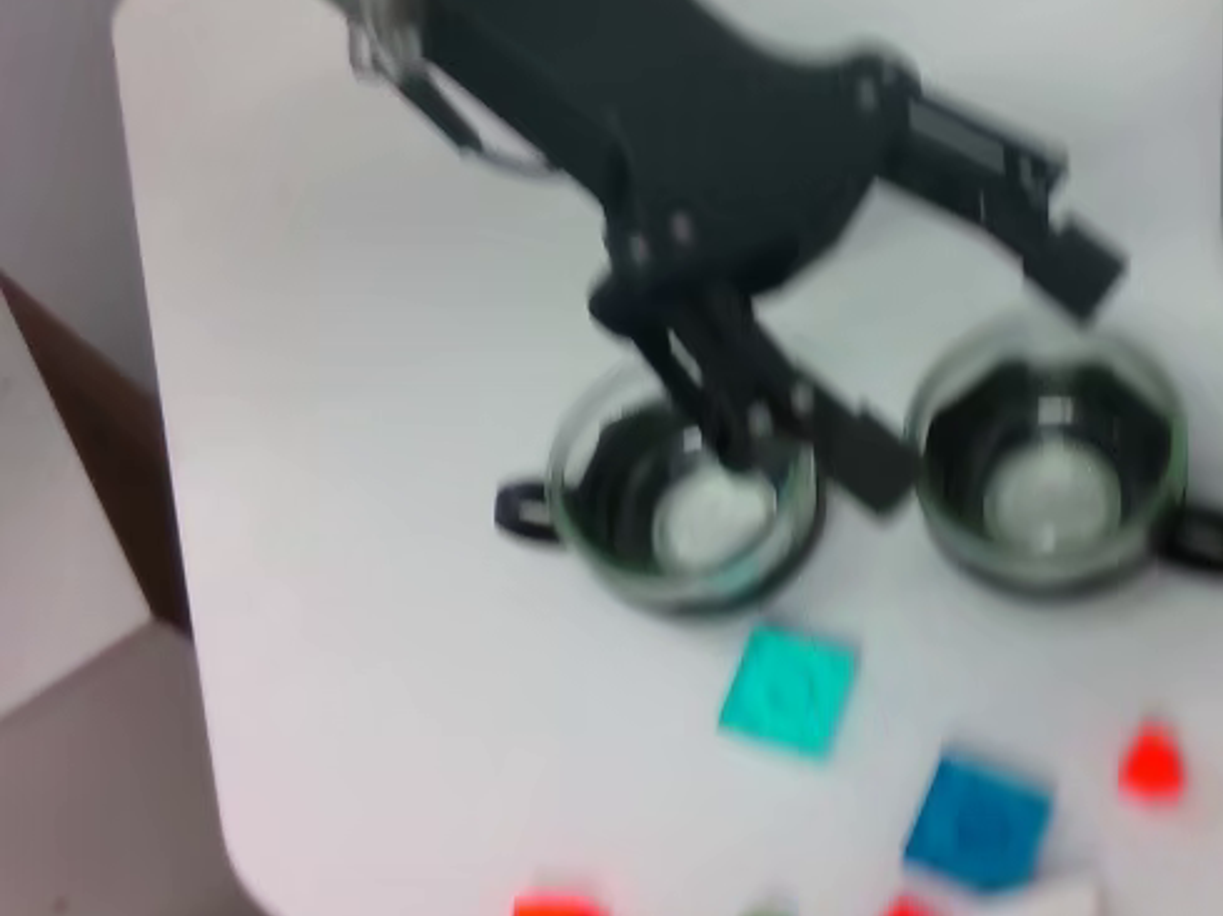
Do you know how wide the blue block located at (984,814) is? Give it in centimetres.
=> 3.1 centimetres.
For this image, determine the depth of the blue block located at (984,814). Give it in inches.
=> 15.4 inches.
